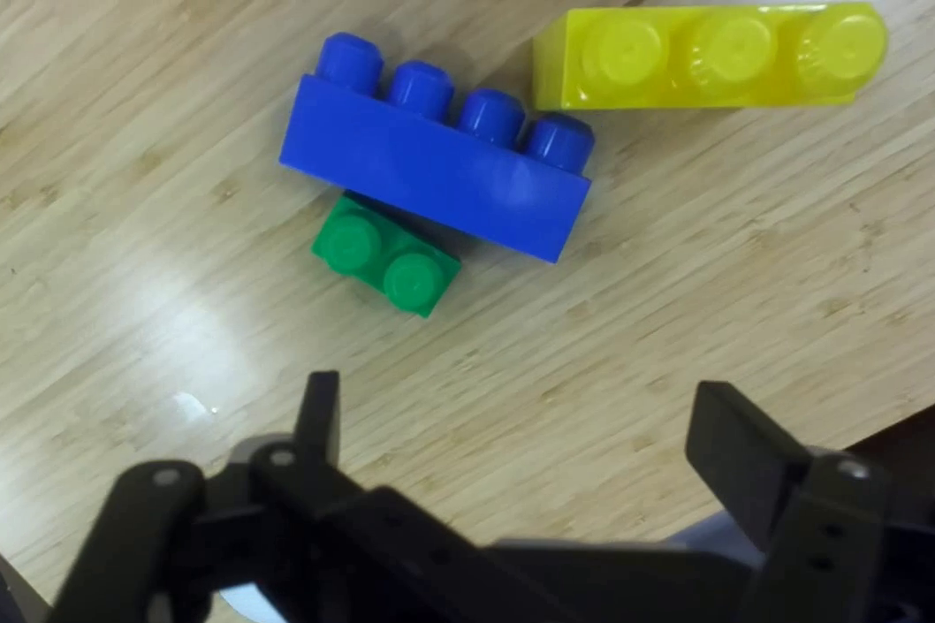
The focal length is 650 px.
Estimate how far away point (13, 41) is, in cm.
28.7
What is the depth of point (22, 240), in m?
0.313
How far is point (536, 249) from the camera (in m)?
0.274
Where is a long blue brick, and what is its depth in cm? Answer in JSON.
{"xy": [437, 168], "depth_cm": 26.5}
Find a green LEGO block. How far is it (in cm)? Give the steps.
Pixel: (384, 254)
Opposite edges: (325, 222), (444, 292)
Apparent size = √((444 − 325)² + (292 − 222)²) = 138 px
Real size ≈ 5.8 cm
Distance = focal length × real size / apparent size = 650 × 5.8 / 138 = 27.3 cm
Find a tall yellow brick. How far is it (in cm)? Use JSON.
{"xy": [721, 57], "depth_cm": 18.3}
